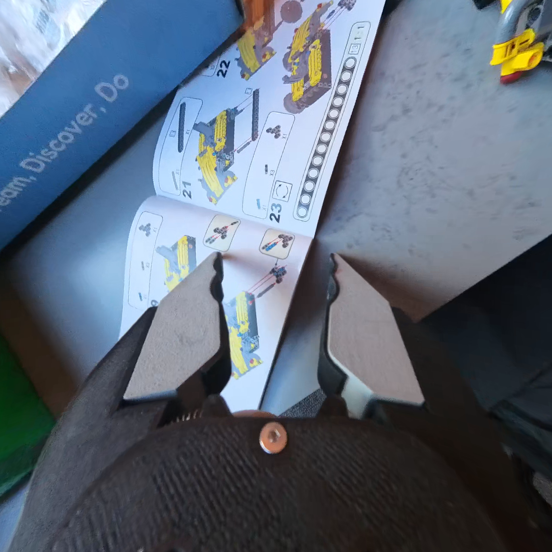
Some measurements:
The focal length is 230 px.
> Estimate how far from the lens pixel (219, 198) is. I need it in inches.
6
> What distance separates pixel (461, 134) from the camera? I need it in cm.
14
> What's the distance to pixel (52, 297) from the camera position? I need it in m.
0.21
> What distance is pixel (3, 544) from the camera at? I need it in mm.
226
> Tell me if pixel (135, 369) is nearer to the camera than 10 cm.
yes
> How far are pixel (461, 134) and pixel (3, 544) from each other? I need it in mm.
517
